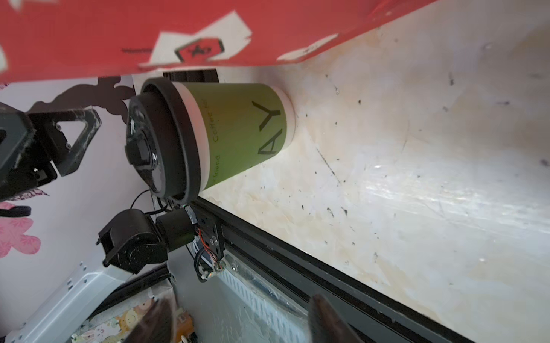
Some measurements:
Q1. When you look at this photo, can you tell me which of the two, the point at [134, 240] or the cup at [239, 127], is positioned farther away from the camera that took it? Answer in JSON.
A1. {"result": "point at [134, 240]"}

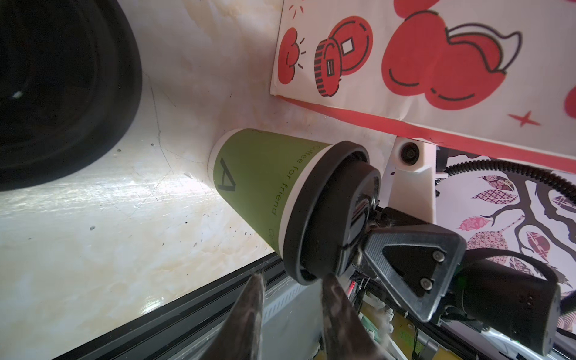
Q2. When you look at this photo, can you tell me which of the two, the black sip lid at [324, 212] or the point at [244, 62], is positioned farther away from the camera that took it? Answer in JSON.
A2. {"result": "point at [244, 62]"}

